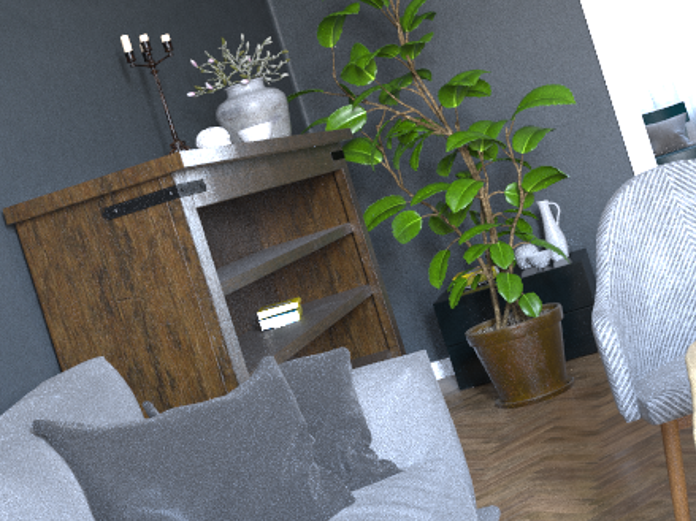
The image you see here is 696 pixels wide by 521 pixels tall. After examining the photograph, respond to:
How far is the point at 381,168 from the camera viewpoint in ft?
21.0

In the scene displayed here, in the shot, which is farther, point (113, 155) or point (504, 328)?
point (504, 328)

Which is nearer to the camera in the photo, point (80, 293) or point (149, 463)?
point (149, 463)

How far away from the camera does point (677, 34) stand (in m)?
10.5

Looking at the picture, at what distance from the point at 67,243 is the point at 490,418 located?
7.47ft

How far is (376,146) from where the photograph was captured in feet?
18.1

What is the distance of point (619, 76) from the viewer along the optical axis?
20.0ft

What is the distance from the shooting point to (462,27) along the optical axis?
625 cm

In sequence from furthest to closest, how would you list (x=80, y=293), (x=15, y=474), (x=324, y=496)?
(x=80, y=293) → (x=324, y=496) → (x=15, y=474)

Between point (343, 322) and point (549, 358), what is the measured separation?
2.54 ft

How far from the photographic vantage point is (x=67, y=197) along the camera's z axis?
3.27m

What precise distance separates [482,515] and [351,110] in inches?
101

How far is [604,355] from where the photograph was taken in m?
2.83

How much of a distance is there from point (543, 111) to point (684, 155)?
4.01 metres

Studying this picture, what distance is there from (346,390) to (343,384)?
0.05 feet

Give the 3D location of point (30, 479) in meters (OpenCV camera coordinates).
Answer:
(-0.51, 0.35, 2.32)

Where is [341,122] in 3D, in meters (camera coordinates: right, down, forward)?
(-0.02, -0.52, 5.30)

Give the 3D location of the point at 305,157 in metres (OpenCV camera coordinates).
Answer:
(-0.14, -0.33, 4.49)

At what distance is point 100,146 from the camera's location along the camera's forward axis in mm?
4031

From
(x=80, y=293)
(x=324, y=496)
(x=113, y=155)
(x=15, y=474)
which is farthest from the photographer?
(x=113, y=155)

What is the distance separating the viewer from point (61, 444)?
244cm

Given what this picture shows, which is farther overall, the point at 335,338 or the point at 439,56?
the point at 439,56

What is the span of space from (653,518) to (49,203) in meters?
1.61
